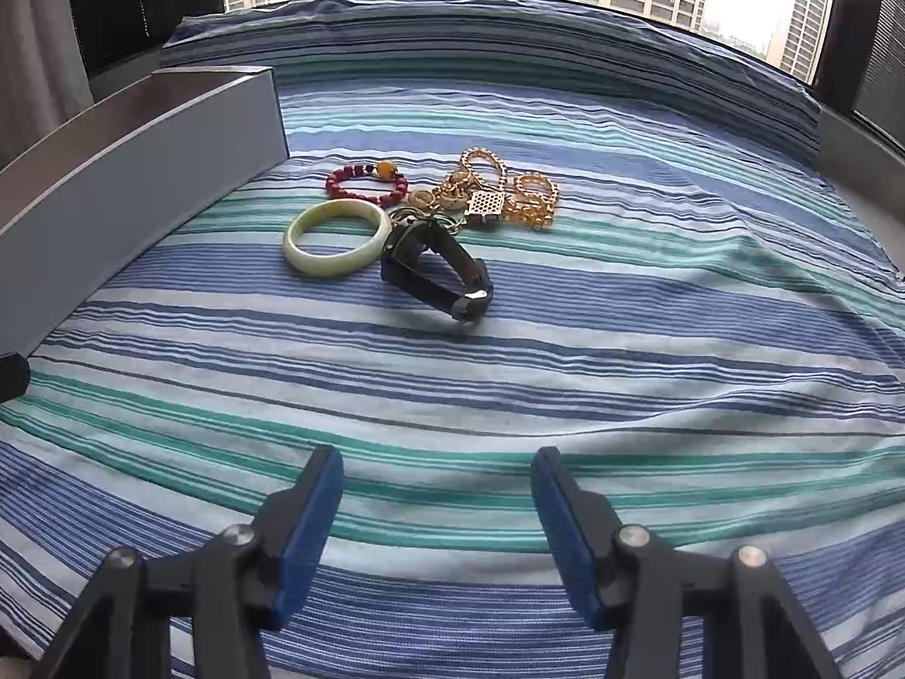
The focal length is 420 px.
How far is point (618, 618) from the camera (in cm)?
6.2
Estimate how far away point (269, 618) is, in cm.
6.2
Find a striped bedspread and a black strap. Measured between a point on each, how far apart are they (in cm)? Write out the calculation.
Striped bedspread: pixel (729, 363), depth ≈ 22.4 cm
Black strap: pixel (408, 239), depth ≈ 25.0 cm
Gap across the image ≈ 21.9 cm
Depth gap = 25.0 − 22.4 = 2.6 cm
Distance = √(gap across the image² + depth gap²) = √(21.9² + 2.6²) = 22.1 cm
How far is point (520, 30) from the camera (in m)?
0.49
